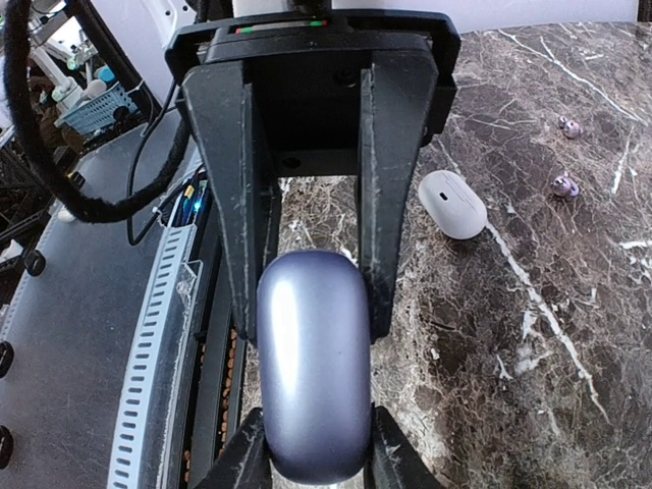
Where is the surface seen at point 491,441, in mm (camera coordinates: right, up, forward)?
(102, -114, 163)

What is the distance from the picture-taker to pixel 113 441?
0.771 feet

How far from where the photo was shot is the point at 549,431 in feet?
0.499

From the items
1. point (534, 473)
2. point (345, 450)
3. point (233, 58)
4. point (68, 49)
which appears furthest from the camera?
point (68, 49)

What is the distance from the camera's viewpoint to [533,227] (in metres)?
0.231

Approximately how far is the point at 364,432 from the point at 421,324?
16.0cm

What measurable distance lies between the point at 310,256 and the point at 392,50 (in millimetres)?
63

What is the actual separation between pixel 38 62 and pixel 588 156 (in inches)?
54.51

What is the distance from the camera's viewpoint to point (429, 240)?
0.848 ft

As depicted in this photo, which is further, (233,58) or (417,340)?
(417,340)

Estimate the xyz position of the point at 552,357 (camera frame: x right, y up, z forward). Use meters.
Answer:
(0.148, -0.070, 0.176)

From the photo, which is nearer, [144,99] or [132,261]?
[132,261]

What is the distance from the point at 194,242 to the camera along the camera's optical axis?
0.344 meters

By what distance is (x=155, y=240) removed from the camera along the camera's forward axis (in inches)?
14.62

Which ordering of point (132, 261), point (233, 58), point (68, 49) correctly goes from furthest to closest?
point (68, 49) → point (132, 261) → point (233, 58)

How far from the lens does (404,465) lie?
62 millimetres

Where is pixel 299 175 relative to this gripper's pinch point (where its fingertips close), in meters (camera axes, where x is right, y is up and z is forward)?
(-0.008, 0.081, 0.053)

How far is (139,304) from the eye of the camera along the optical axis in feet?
1.052

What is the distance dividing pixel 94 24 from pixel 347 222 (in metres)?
0.580

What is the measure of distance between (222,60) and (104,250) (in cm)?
40.3

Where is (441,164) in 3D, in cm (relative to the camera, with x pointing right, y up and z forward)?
(11.4, 7.4, 29.9)

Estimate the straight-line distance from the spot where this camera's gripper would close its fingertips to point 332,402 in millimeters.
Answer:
28

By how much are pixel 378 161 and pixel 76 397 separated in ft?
1.203

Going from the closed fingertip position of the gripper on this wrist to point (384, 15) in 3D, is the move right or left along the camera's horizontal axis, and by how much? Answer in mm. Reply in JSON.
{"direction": "right", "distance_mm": 22}

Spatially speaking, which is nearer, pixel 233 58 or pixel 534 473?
pixel 233 58

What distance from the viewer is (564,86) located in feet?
1.012

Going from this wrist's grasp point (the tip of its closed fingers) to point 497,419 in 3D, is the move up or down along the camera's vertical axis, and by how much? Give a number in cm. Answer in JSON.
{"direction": "down", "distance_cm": 5.1}
